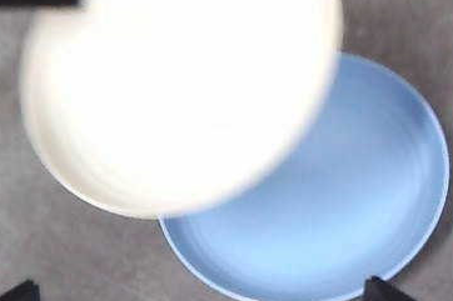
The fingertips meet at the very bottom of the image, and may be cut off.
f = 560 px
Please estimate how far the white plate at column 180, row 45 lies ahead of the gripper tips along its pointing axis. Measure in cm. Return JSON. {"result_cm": 23.8}
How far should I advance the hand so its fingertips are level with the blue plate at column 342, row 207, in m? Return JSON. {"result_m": 0.245}
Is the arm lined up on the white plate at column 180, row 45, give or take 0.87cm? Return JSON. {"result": false}
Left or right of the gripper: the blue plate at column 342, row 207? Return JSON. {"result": "right"}
